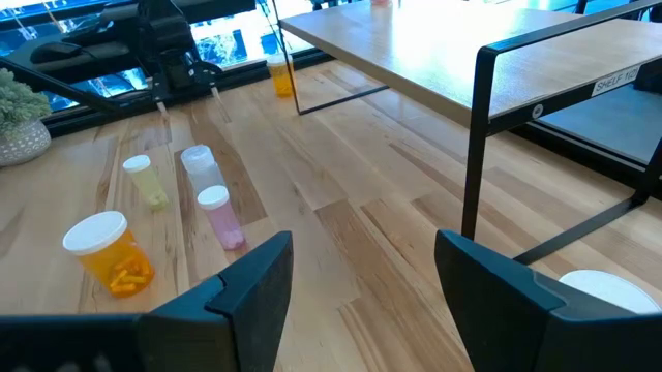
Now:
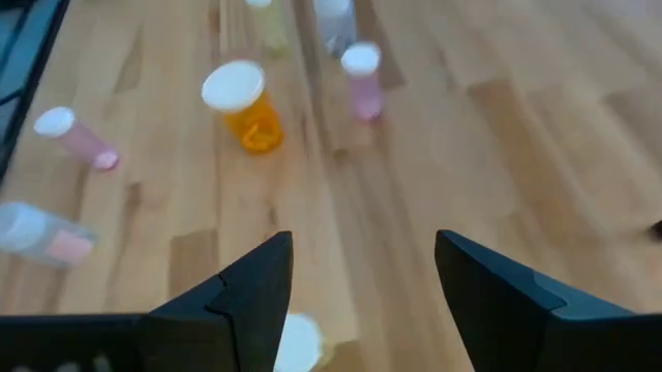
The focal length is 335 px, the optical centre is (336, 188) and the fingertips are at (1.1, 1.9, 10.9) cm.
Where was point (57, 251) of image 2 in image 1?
out of view
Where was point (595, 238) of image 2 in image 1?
[420, 303]
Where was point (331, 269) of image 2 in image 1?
out of view
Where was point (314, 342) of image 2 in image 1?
out of view
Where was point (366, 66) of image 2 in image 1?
[217, 199]
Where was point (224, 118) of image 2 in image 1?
[91, 265]
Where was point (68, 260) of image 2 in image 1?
out of view
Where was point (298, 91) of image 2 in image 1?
[173, 235]
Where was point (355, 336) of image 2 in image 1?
out of view
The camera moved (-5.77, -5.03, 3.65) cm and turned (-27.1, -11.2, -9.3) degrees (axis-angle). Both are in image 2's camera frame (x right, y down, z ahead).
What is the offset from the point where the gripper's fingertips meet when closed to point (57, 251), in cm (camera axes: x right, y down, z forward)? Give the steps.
Match in image 1: out of view, so can't triangulate
Depth ~ 24.4 cm
Right of the camera ~ -20.7 cm
Down from the camera ~ 4.7 cm
Offset = (right, down, depth) - fingertips = (-20.7, 4.7, 24.4) - (1.1, 1.9, 10.9) = (-21.8, 2.8, 13.5) cm
Between the fingers? no
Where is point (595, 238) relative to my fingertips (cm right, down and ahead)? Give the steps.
Match in image 1: (420, 303)
Lens distortion: small
Corrected for the turn = (420, 303) rotated by (27.1, 11.2, 9.3) degrees = (480, 160)
Disparity in x = 480 - 595 = -115 px
Pixels from centre = 480 - 336 = 144 px
Depth = (focal length * move right - pixels from centre * move ahead) / disparity = (335 * (-5.77) - 144 * 3.65) / (-115) = (-1932.95 - 525.6) / (-115) = -2458.55 / (-115) = 21.4 cm
Right of the camera ~ 16.7 cm
Down from the camera ~ 3.2 cm
Offset = (right, down, depth) - fingertips = (16.7, 3.2, 21.4) - (1.1, 1.9, 10.9) = (15.6, 1.3, 10.5) cm
Between the fingers? no
